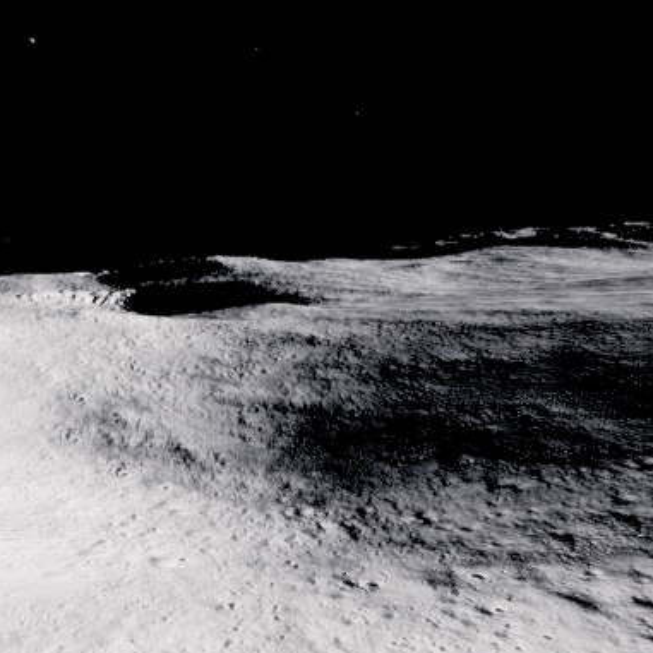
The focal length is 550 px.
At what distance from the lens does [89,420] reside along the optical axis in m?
54.7

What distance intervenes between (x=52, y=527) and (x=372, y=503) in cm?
1902

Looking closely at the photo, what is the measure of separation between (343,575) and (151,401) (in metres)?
40.5

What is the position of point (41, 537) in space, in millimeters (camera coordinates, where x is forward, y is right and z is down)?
(28343, -13942, 10648)

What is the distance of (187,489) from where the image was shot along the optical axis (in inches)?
1715

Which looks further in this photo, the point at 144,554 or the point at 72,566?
the point at 144,554

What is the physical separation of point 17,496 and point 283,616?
23607 millimetres

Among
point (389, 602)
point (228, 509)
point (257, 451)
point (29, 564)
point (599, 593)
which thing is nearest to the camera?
point (599, 593)

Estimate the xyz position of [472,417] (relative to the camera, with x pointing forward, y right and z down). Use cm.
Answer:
(4983, 1380, 876)

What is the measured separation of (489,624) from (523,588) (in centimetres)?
357

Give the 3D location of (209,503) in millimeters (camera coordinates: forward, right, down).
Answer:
(40108, -8209, 12989)

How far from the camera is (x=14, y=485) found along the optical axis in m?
38.4

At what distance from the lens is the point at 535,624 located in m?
16.8

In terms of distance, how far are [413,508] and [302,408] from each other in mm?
26990

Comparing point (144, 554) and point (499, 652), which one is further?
point (144, 554)

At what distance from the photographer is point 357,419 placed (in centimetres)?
5585

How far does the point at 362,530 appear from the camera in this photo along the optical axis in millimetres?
32350

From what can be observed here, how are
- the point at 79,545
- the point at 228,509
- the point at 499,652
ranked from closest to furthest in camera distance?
the point at 499,652, the point at 79,545, the point at 228,509

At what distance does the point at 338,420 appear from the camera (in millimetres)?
56045

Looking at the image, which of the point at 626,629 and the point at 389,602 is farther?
the point at 389,602

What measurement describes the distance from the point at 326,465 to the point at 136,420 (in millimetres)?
20852

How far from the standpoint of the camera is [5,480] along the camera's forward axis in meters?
39.2

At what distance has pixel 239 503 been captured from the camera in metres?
40.4
